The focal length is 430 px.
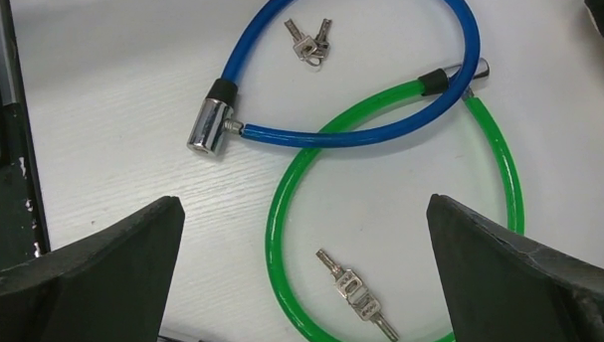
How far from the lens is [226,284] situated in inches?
12.63

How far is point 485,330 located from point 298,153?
0.252 m

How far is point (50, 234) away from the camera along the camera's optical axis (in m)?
0.325

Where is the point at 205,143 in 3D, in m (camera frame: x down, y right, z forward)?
(-0.021, -0.071, 0.321)

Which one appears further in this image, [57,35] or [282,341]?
[57,35]

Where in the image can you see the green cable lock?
(273, 234)

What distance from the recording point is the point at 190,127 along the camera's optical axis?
13.70 inches

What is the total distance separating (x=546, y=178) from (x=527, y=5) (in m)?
0.164

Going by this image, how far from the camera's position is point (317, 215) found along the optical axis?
0.335 meters

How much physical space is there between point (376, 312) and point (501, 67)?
23.5cm

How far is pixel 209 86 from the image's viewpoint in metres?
0.357

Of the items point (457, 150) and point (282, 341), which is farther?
point (457, 150)

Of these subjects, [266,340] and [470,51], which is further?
[470,51]

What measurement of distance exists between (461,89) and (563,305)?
284mm

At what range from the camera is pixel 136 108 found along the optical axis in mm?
350

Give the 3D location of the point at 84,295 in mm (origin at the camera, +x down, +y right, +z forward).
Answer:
(25, -43, 86)

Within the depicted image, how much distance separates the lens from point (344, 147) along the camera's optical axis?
328 mm

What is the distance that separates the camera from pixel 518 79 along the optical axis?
0.368 meters
